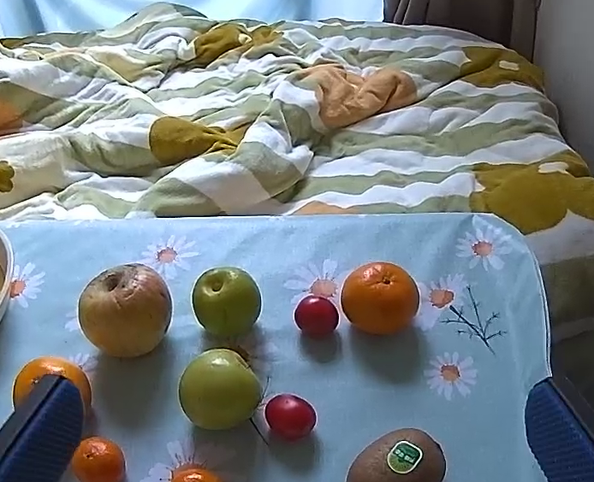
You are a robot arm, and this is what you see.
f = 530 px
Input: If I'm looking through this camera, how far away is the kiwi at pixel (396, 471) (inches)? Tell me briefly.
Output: Depth: 11.3 inches.
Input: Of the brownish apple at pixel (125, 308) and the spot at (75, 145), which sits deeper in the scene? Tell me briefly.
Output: The spot at (75, 145), it's more distant.
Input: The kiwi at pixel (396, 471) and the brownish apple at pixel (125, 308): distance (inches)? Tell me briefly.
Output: Best guess: 8.3 inches.
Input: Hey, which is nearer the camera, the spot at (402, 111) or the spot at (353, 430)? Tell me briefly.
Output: That would be the spot at (353, 430).
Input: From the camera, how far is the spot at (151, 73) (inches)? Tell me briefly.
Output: I'd say 45.2 inches.
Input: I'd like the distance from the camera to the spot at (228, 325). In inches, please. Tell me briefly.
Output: The camera is 15.1 inches from the spot at (228, 325).
